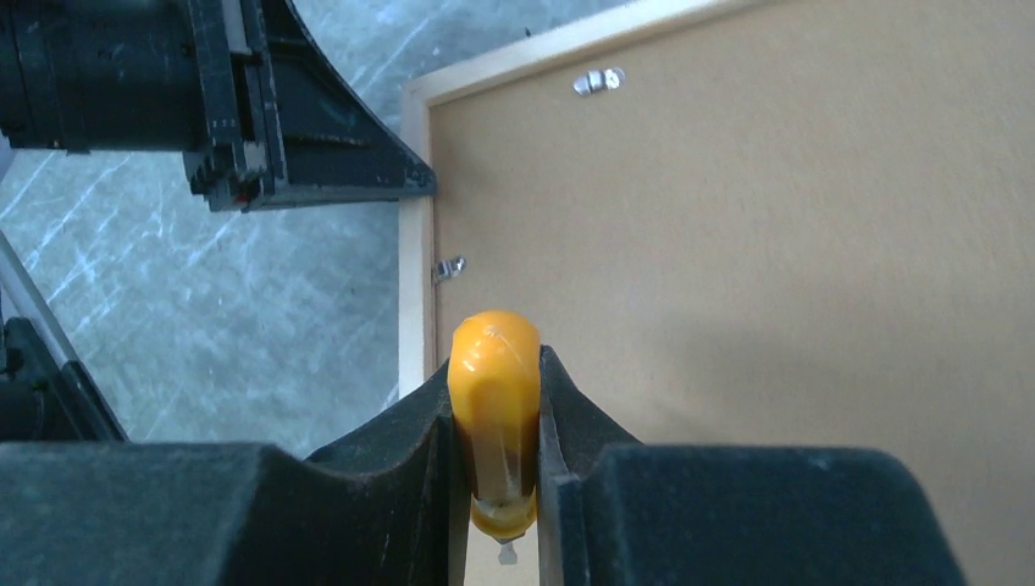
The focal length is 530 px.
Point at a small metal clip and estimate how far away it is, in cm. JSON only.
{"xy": [598, 79], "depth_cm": 24.7}
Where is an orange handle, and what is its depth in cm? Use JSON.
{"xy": [493, 383], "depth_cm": 8.8}
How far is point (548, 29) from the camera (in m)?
0.273
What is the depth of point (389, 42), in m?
0.320
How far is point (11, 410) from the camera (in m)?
0.360
